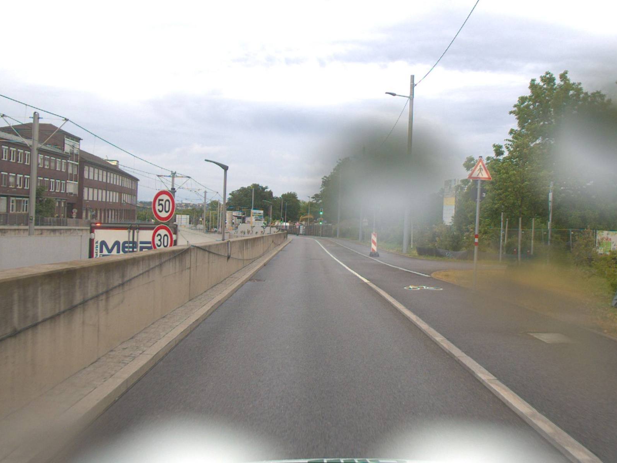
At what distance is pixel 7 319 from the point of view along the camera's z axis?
4.47 meters

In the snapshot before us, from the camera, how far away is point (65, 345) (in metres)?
5.55

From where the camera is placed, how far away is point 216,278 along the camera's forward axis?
15.0 metres

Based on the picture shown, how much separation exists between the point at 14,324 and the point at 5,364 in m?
0.29

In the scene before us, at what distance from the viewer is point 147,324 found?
852 centimetres

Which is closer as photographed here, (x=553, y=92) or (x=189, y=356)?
(x=189, y=356)

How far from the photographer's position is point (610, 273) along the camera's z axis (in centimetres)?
1495

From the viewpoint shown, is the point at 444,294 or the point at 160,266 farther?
the point at 444,294

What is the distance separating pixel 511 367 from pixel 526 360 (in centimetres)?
52

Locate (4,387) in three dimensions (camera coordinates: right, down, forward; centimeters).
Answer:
(-212, 104, 441)

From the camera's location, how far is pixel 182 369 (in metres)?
6.85

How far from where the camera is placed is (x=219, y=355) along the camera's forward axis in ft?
24.7

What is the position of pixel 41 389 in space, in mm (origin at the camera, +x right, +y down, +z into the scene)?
(-2135, 1204, 5050)

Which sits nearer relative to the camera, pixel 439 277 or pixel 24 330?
pixel 24 330

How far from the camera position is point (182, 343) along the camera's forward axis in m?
8.21

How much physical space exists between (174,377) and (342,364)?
1.87 m

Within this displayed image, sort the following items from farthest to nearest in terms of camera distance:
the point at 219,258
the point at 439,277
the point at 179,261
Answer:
the point at 439,277
the point at 219,258
the point at 179,261

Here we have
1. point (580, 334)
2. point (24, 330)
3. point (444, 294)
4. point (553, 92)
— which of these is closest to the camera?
point (24, 330)

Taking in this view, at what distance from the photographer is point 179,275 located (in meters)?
10.6

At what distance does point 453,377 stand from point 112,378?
3412 millimetres

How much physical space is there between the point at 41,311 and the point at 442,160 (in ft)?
39.4

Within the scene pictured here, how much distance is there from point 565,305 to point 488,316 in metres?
2.26

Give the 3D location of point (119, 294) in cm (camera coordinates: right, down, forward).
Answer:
(-216, 69, 719)
